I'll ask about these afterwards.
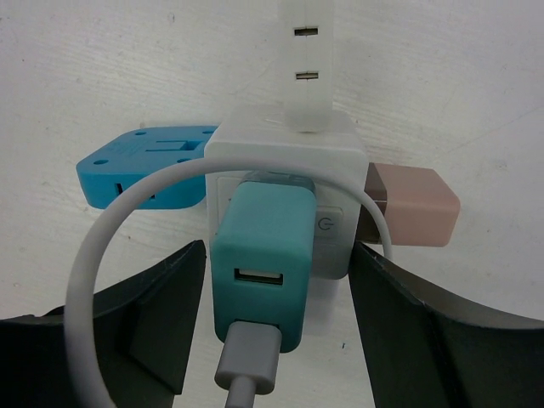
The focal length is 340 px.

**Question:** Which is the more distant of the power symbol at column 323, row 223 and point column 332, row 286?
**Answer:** Point column 332, row 286

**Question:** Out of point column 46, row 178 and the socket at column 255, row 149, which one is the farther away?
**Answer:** Point column 46, row 178

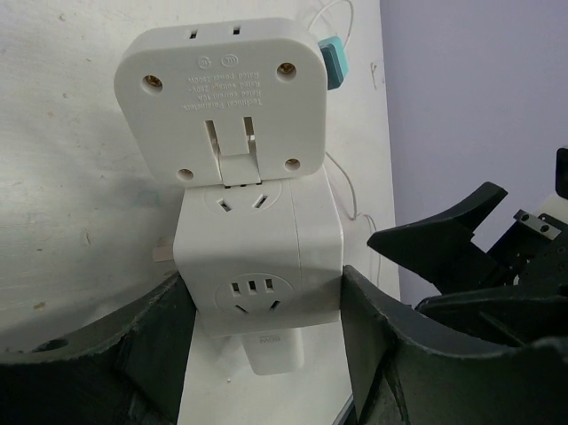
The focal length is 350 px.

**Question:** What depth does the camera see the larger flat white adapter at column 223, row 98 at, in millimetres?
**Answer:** 103 millimeters

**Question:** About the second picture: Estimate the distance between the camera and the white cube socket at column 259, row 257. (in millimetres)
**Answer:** 119 millimeters

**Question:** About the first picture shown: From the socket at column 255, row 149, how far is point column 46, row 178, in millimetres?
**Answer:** 163 millimeters

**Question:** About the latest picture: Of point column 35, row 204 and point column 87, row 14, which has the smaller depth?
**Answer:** Point column 35, row 204

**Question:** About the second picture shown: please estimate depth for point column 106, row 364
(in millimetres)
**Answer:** 70 millimeters

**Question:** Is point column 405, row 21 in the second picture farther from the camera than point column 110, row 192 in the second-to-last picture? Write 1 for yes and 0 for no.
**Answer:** 1

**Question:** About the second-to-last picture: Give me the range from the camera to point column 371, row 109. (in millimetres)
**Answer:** 191 millimeters

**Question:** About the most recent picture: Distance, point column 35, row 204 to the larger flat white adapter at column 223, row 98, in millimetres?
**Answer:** 80 millimeters

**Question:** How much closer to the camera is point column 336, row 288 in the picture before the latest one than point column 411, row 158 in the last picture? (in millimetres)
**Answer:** 487 millimeters

